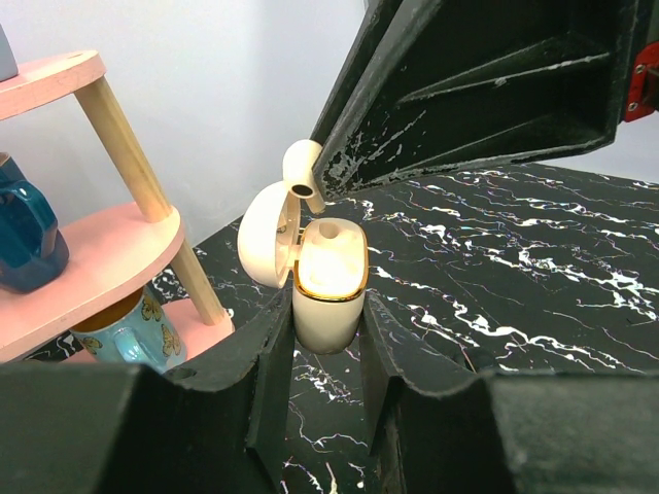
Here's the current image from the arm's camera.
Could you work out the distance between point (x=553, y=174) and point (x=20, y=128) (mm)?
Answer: From point (x=553, y=174) to point (x=20, y=128) it is 812mm.
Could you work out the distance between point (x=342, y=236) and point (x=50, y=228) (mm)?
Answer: From point (x=342, y=236) to point (x=50, y=228) it is 310mm.
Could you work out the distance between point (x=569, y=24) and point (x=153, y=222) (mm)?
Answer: From point (x=569, y=24) to point (x=153, y=222) it is 421mm.
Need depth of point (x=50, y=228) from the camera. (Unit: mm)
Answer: From the lens, point (x=50, y=228) is about 333mm away.
